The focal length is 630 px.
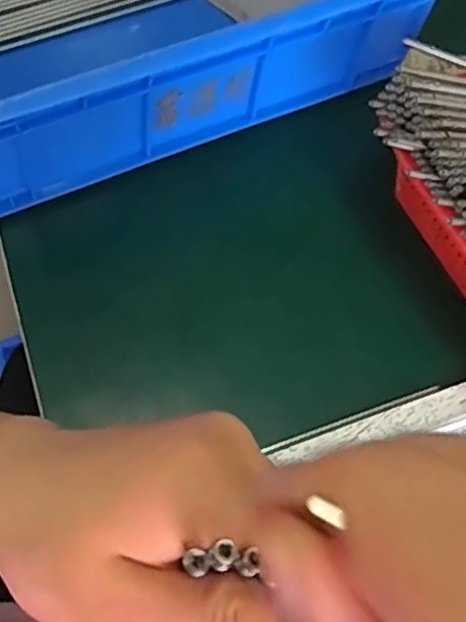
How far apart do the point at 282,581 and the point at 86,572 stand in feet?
0.296

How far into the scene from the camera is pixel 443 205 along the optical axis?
0.395 m

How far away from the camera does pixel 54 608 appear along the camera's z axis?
0.554 feet

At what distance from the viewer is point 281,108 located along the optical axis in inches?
20.64

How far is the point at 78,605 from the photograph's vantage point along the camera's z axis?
16.7 cm

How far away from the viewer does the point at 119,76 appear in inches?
15.52

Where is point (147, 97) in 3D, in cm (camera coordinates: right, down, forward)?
(-6.0, -14.9, 42.7)

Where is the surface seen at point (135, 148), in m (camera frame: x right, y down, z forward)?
(-0.075, -0.125, 0.472)

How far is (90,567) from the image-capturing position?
0.536 ft

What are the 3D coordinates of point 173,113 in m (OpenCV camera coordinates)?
(-0.045, -0.150, 0.466)

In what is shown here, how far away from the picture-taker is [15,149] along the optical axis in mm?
401

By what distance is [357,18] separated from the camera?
46.6 centimetres

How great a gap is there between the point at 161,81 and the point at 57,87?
7.6cm

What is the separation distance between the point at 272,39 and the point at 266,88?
60mm

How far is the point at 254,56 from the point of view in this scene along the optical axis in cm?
44.7
